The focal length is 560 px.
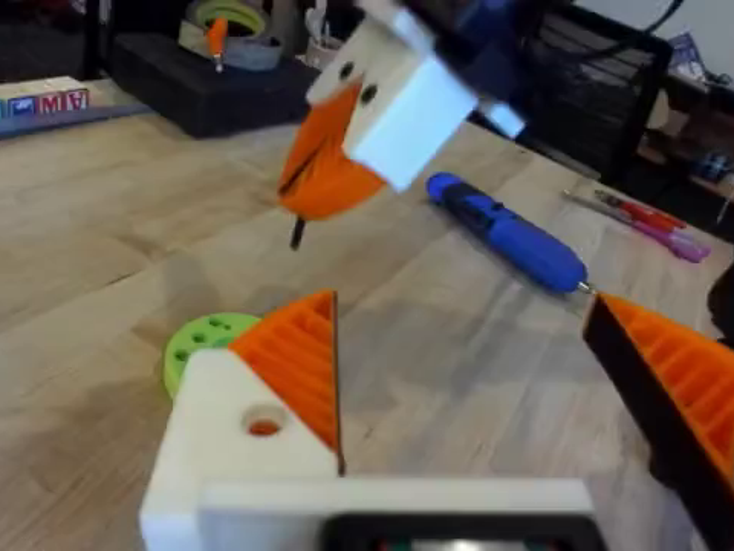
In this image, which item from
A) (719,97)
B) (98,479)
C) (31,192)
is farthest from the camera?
(719,97)

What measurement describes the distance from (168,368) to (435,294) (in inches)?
10.30

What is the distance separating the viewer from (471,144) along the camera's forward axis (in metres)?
0.895

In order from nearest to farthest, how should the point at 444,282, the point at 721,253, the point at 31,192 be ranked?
1. the point at 31,192
2. the point at 444,282
3. the point at 721,253

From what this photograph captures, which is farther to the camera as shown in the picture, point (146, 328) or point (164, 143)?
point (164, 143)

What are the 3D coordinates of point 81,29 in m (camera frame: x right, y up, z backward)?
(-1.530, 1.316, -2.912)

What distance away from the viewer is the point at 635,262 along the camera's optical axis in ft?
2.328

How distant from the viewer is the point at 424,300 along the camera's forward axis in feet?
1.637

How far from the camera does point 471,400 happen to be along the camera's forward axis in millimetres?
414

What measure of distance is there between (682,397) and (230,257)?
1.265 feet

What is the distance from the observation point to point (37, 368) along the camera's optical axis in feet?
1.044

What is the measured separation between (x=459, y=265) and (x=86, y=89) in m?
0.431

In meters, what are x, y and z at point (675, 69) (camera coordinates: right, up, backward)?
(0.934, 0.625, -1.760)

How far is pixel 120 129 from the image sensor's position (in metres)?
0.587

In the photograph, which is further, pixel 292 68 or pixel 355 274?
pixel 292 68

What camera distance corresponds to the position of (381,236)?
571 mm

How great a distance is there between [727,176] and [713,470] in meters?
1.954

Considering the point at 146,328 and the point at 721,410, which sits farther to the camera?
the point at 146,328

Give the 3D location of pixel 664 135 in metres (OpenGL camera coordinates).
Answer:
(0.912, 0.430, -1.776)

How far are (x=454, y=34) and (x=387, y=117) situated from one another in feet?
0.124

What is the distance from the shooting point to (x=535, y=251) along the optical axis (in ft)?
1.886

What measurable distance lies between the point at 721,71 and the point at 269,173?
185.3 cm

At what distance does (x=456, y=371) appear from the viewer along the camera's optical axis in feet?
1.425
